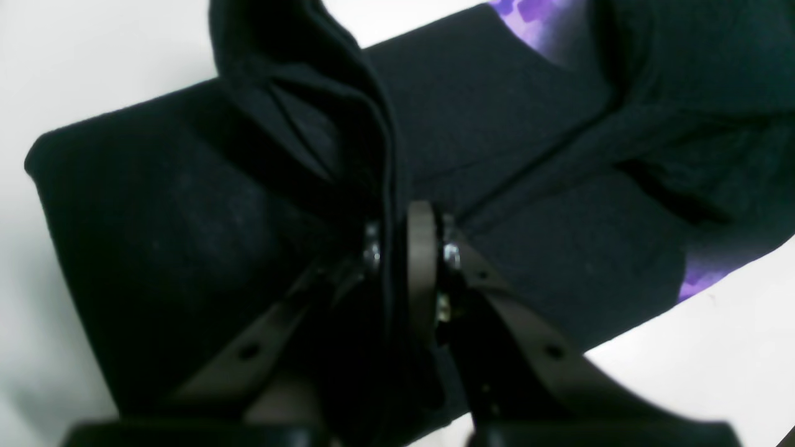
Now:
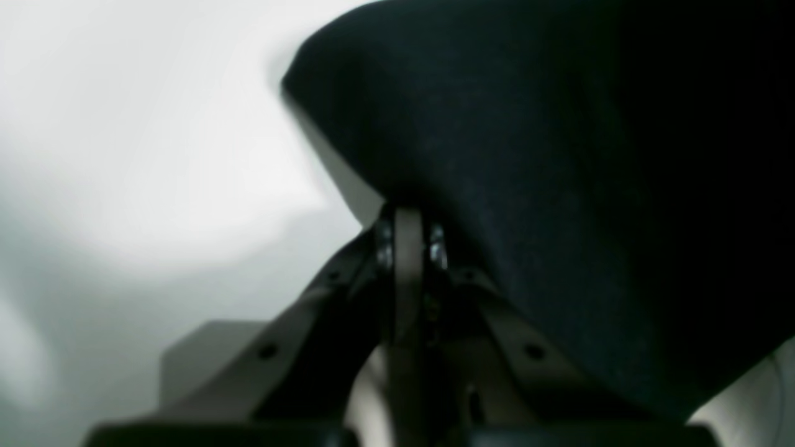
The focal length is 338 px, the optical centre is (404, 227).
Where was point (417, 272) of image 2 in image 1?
moved
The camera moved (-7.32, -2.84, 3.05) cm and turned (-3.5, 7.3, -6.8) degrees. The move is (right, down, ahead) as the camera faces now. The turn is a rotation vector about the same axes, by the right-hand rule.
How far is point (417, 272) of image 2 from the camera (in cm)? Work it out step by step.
Match in image 1: it moved, so can't triangulate
Estimated depth ≈ 10.0 cm
